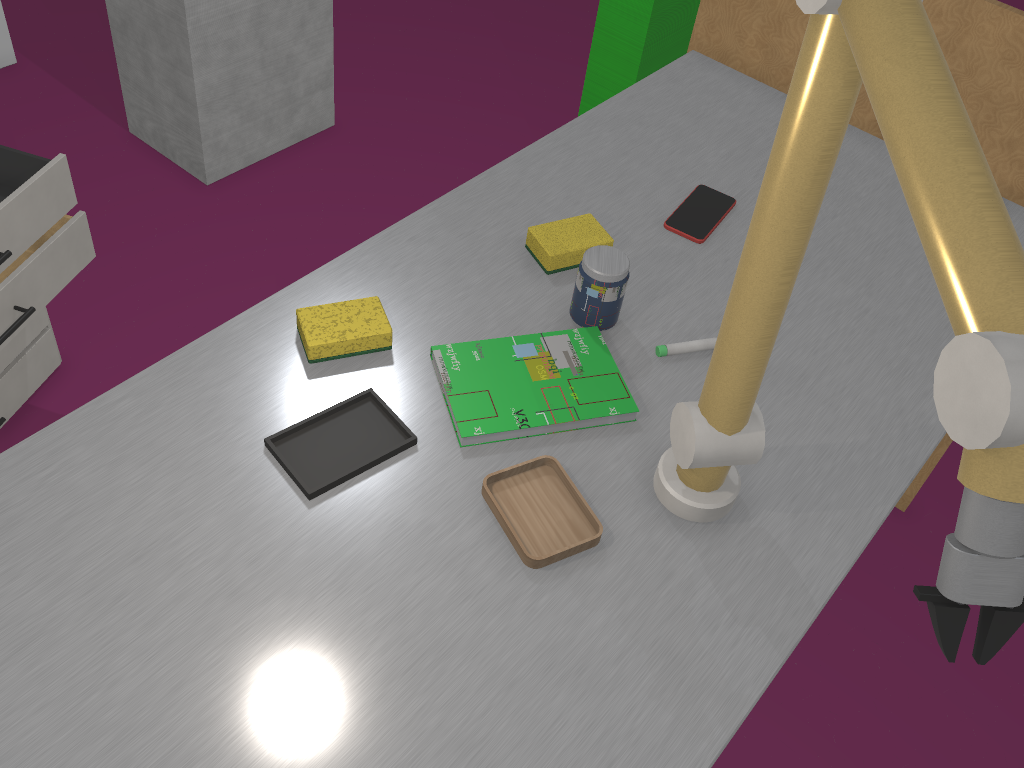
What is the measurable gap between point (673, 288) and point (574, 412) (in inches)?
12.97

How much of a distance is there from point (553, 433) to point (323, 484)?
296mm

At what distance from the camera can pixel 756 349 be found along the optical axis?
1018 mm

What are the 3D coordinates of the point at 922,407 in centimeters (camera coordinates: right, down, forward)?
(56.6, 3.2, 136.0)

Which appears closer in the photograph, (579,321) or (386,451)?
(386,451)

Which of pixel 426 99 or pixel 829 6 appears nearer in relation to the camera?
pixel 829 6

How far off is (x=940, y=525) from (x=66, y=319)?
2.113m

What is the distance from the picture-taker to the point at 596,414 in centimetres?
125.2

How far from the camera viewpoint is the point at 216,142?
2738 millimetres

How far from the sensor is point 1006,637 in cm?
70.3

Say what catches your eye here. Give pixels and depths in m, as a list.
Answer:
- tray (541, 511): 1.157 m
- marker (685, 347): 1.367 m

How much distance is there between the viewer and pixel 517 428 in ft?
4.004

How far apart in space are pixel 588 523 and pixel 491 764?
1.013ft

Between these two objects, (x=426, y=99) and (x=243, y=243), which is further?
(x=426, y=99)

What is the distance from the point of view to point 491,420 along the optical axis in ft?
4.017

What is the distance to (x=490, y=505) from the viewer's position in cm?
115.1

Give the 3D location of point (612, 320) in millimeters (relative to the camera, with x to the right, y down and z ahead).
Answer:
(140, -89, 1377)

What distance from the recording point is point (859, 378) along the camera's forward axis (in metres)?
1.386
